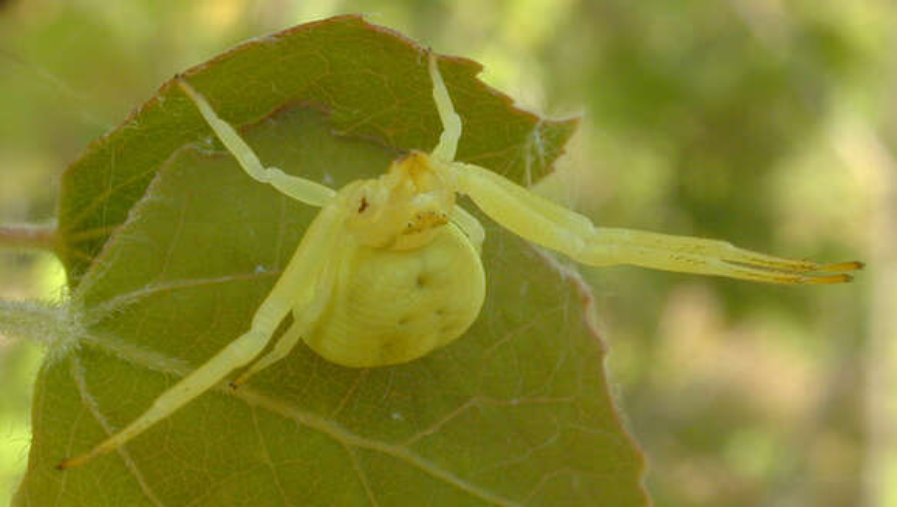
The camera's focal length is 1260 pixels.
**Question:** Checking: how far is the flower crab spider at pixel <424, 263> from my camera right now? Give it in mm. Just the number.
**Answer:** 41

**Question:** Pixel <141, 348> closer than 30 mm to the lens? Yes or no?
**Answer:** no

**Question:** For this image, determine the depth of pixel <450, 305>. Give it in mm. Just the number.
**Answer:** 41

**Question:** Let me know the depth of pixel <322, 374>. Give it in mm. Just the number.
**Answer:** 43

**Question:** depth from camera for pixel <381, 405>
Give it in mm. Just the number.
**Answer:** 44

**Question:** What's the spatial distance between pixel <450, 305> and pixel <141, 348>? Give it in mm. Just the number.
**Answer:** 10

